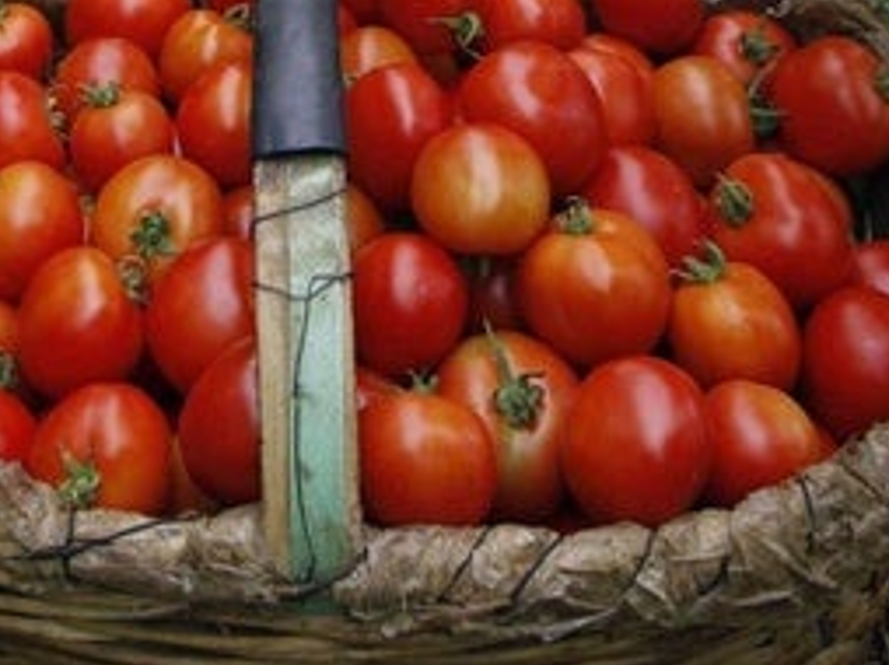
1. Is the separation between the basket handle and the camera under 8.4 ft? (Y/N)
Y
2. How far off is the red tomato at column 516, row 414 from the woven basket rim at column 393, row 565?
Roughly 0.4 ft
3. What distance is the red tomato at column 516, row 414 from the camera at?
Roughly 4.2 ft
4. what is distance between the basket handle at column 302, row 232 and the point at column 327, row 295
Roughly 0.1 ft
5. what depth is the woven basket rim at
Roughly 3.8 ft
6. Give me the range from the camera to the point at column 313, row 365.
Roughly 3.8 ft
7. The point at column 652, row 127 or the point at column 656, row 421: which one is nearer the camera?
The point at column 656, row 421
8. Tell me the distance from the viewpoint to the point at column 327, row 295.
Roughly 3.9 ft
